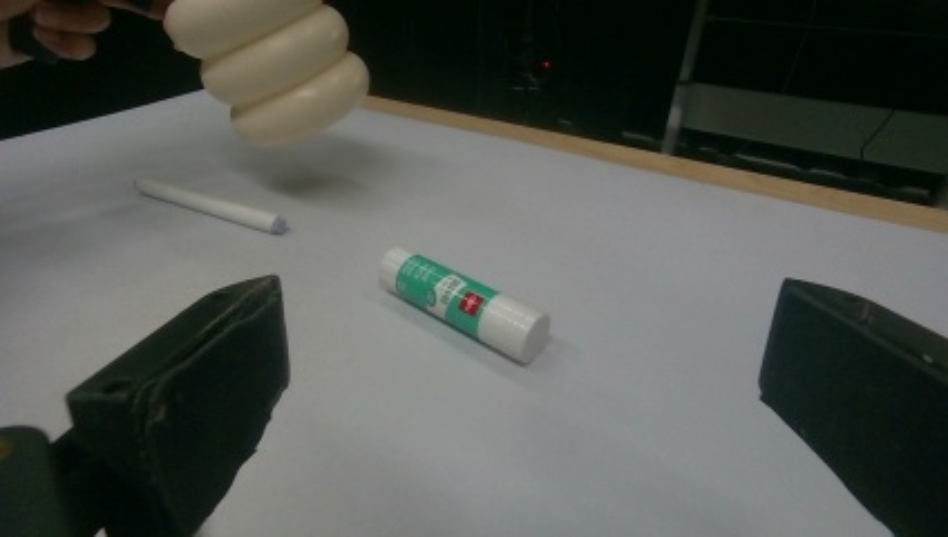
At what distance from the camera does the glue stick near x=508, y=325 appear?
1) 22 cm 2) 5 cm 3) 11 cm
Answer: 1
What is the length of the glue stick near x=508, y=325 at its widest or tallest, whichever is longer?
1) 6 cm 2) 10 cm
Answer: 2
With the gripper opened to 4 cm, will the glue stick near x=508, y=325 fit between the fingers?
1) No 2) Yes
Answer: 2
